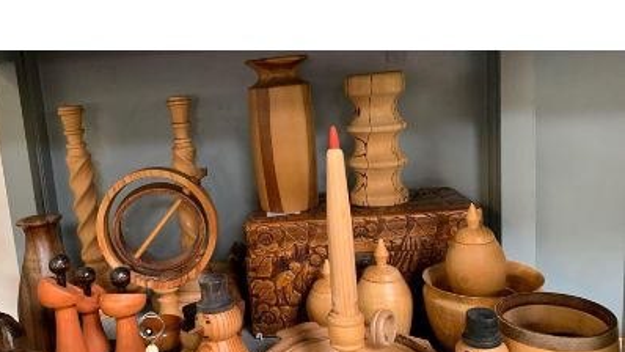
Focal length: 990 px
How much does the carved wooden box measure along its longest side? I need it in m. 0.29
The spiral twisted candlestick seen at (x=82, y=189) to the carved wooden box seen at (x=307, y=250), how far? I need it in m. 0.34
Please report the distance between the lens and the carved wooden box. I need it in m. 1.24
